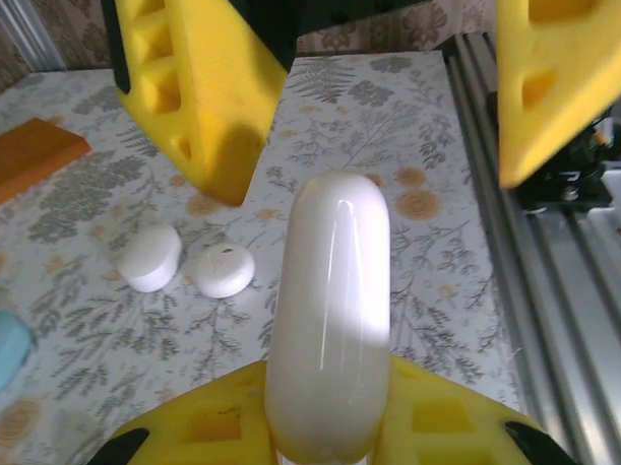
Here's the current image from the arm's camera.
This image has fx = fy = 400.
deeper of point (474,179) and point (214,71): Point (474,179).
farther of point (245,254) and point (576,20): Point (245,254).
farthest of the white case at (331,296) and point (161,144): Point (161,144).
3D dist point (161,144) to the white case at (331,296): 63 mm.
